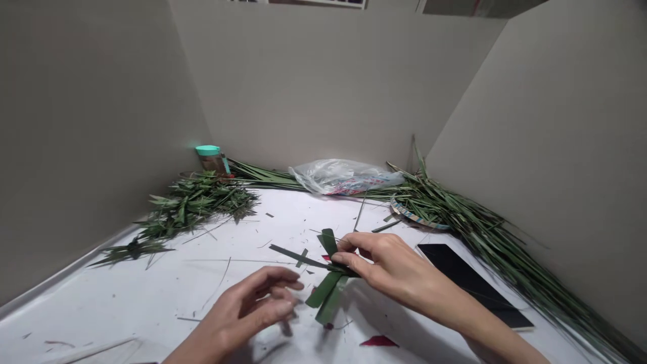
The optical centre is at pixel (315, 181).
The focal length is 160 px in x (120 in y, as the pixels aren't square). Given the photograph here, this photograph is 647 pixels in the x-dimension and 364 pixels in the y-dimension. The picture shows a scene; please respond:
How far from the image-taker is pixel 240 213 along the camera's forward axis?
1.381 ft

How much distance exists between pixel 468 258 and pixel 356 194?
315 mm

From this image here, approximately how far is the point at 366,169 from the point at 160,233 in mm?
617

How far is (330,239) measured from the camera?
0.202 m

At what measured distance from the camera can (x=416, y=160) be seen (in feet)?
1.991

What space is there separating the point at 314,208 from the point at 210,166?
15.49 inches

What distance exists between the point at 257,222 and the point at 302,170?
0.831ft

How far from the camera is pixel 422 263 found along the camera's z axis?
150 mm

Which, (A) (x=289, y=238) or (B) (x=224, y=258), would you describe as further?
(A) (x=289, y=238)

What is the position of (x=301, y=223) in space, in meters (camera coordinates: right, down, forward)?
(-0.036, 0.145, 0.414)

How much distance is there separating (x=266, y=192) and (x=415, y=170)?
1.888 feet

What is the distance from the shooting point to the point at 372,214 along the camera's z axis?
46.5cm

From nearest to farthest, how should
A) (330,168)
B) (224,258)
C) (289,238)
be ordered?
(224,258) < (289,238) < (330,168)

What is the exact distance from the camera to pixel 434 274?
143 mm

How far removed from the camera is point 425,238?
0.389 m

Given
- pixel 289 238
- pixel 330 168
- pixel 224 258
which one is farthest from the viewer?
pixel 330 168

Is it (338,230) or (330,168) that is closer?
(338,230)

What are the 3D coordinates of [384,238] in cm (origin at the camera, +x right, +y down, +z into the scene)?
(7.3, 8.0, 16.8)

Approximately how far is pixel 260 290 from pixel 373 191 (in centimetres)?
46.6

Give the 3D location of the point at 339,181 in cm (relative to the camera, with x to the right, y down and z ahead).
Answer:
(8.0, -0.1, 54.5)

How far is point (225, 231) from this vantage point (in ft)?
1.237

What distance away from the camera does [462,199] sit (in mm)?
431
